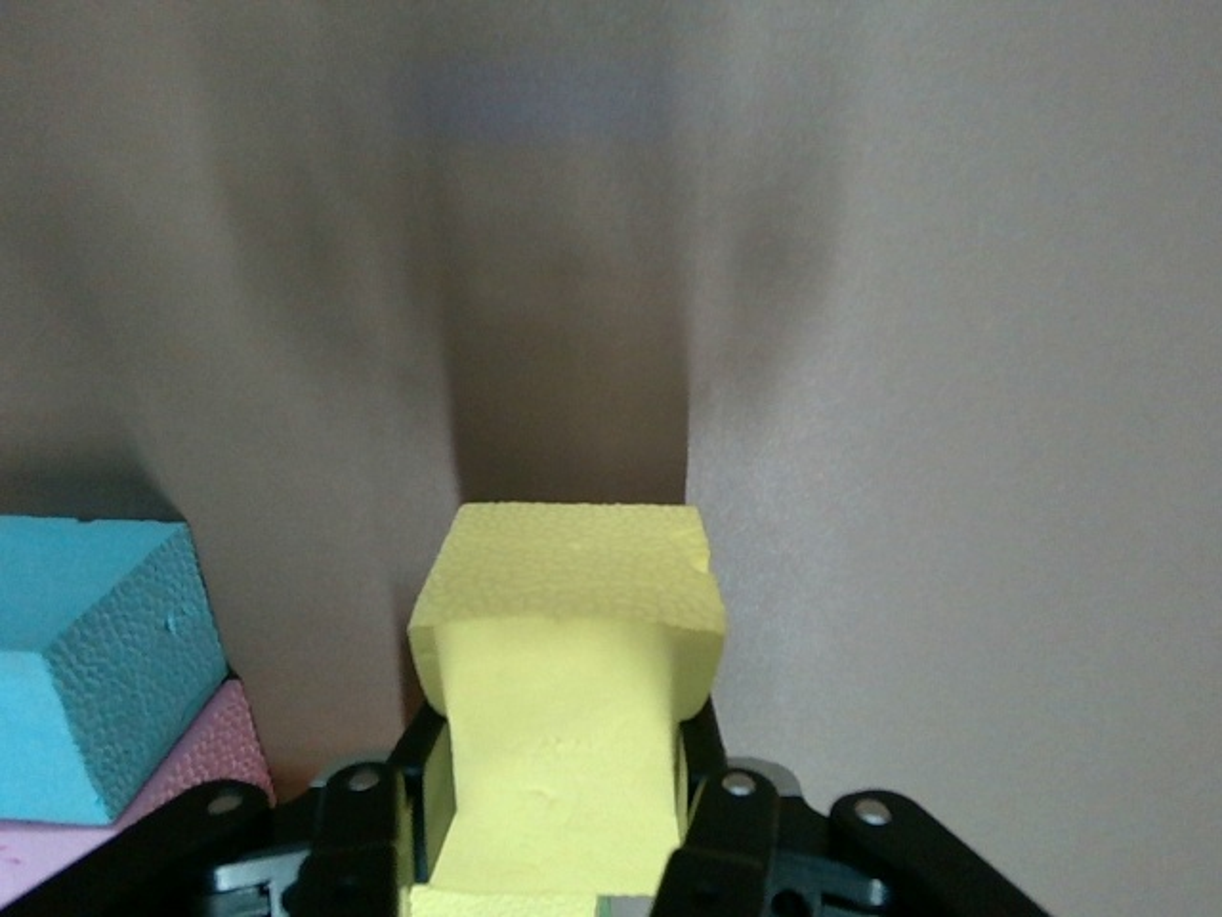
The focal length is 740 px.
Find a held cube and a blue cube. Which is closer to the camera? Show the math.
Held cube: pixel (569, 660), depth ≈ 13.2 cm
Blue cube: pixel (94, 652), depth ≈ 18.6 cm
Depths: 13.2 < 18.6
Closer: held cube
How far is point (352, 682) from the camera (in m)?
0.244
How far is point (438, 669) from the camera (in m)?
0.133
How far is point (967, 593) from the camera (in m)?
0.213
